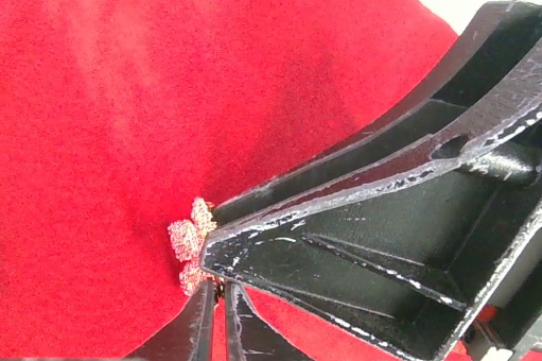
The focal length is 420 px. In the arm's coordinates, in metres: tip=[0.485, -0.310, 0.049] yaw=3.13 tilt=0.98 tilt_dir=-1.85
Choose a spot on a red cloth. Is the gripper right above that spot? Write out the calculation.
Red cloth: pixel (39, 143)
Where the gripper would land: (193, 286)
Offset right in the picture: about -0.062 m
Offset up in the picture: about 0.055 m
Picture right, in the arm's axes = (cos(yaw), sin(yaw)) = (cos(3.13), sin(3.13)) = (-1.000, 0.012)
Picture up, in the arm's axes = (-sin(yaw), cos(yaw)) = (-0.012, -1.000)
Move = offset right * picture right + offset up * picture up = -0.062 * (-1.000, 0.012) + 0.055 * (-0.012, -1.000) = (0.061, -0.056) m
New position = tip + move = (0.485, -0.310) + (0.061, -0.056) = (0.546, -0.366) m
Length of the move = sqrt(0.061^2 + (-0.056)^2) = 0.083 m
Lined up (within 0.02 m)? 0.083 >= 0.02, so no
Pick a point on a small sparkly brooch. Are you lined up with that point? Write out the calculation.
Small sparkly brooch: pixel (189, 242)
Where the gripper would land: (193, 286)
Offset right in the picture: about -0.006 m
Offset up in the picture: about 0.018 m
Picture right, in the arm's axes = (cos(yaw), sin(yaw)) = (cos(3.13), sin(3.13)) = (-1.000, 0.012)
Picture up, in the arm's axes = (-sin(yaw), cos(yaw)) = (-0.012, -1.000)
Move = offset right * picture right + offset up * picture up = -0.006 * (-1.000, 0.012) + 0.018 * (-0.012, -1.000) = (0.006, -0.018) m
New position = tip + move = (0.485, -0.310) + (0.006, -0.018) = (0.491, -0.328) m
Length of the move = sqrt(0.006^2 + (-0.018)^2) = 0.019 m
Lined up (within 0.02 m)? 0.019 < 0.02, so yes
